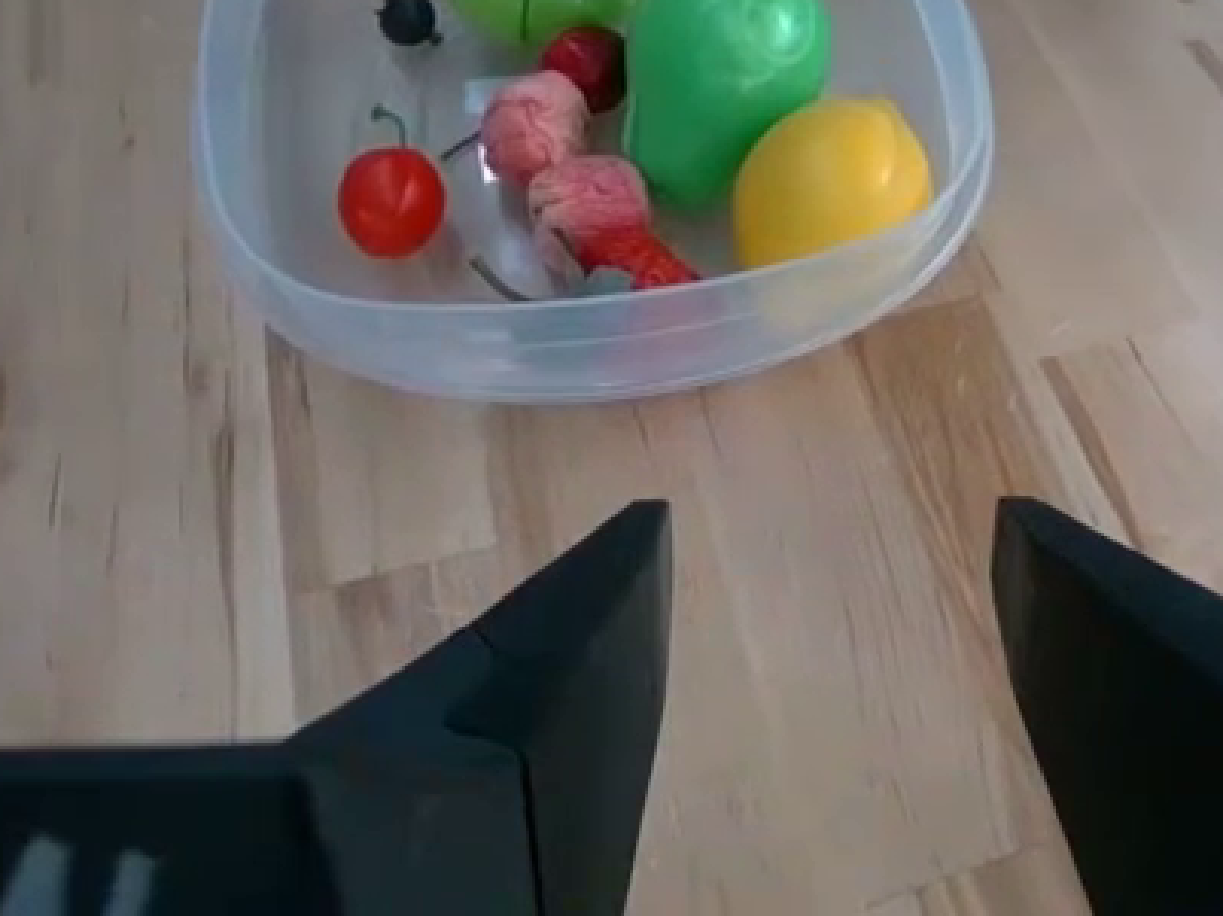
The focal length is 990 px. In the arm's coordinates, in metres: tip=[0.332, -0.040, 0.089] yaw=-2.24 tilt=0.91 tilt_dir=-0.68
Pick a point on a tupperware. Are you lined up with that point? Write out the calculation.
Tupperware: pixel (506, 348)
Where the gripper would land if lowered straight down: (797, 737)
Error right in the picture ≈ -0.056 m
Error up in the picture ≈ 0.060 m
Picture right, in the arm's axes = (cos(yaw), sin(yaw)) = (cos(-2.24), sin(-2.24)) = (-0.620, -0.784)
Picture up, in the arm's axes = (-sin(yaw), cos(yaw)) = (0.784, -0.620)
Move = error right * picture right + error up * picture up = -0.056 * (-0.620, -0.784) + 0.060 * (0.784, -0.620) = (0.082, 0.007) m
Target = tip + move = (0.332, -0.040) + (0.082, 0.007) = (0.414, -0.033) m
Distance to move = sqrt(0.082^2 + 0.007^2) = 0.082 m
Lined up (within 0.02 m)? 0.082 >= 0.02, so no
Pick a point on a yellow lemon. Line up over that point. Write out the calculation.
Yellow lemon: pixel (832, 184)
Where the gripper would land if lowered straight down: (797, 737)
Error right in the picture ≈ 0.007 m
Error up in the picture ≈ 0.105 m
Picture right, in the arm's axes = (cos(yaw), sin(yaw)) = (cos(-2.24), sin(-2.24)) = (-0.620, -0.784)
Picture up, in the arm's axes = (-sin(yaw), cos(yaw)) = (0.784, -0.620)
Move = error right * picture right + error up * picture up = 0.007 * (-0.620, -0.784) + 0.105 * (0.784, -0.620) = (0.078, -0.071) m
Target = tip + move = (0.332, -0.040) + (0.078, -0.071) = (0.410, -0.111) m
Distance to move = sqrt(0.078^2 + (-0.071)^2) = 0.105 m
Lined up to begin with (within 0.02 m)? 0.105 >= 0.02, so no
